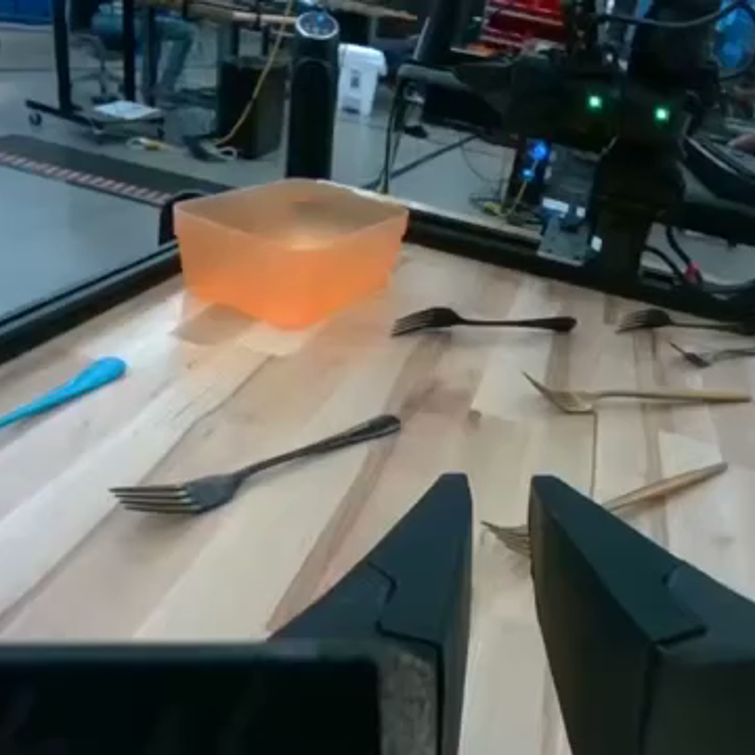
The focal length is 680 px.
Would cropping away the right half of this picture keep the blue handle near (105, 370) in view?
Answer:
yes
If this photo were rotated 180 degrees, would the blue handle end up right of centre?
Answer:
yes
